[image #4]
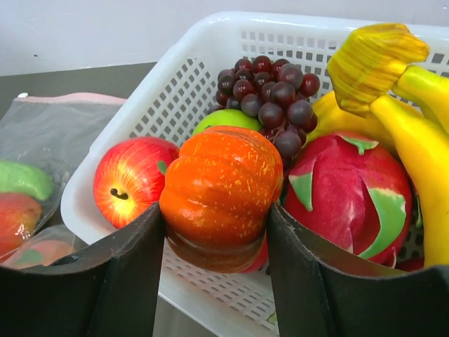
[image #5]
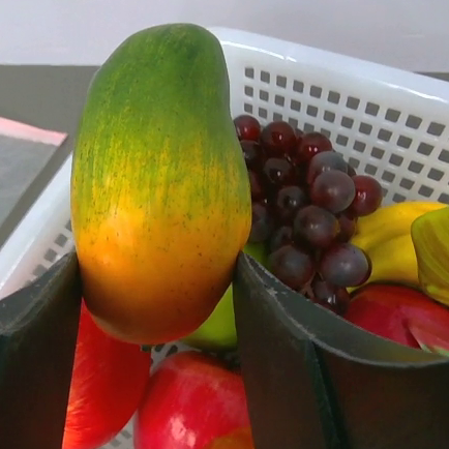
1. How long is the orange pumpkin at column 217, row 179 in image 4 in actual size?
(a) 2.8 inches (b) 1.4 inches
a
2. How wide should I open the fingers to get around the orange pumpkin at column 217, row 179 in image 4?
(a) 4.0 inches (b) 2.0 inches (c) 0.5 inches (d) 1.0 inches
b
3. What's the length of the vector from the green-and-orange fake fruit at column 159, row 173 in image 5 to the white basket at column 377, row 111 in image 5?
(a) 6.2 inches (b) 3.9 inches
a
